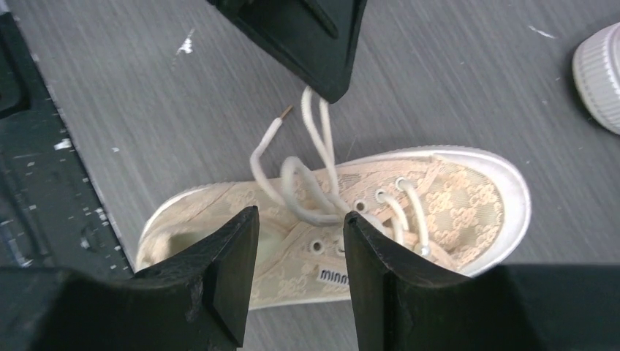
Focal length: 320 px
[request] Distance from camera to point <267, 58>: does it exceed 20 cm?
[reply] Yes.
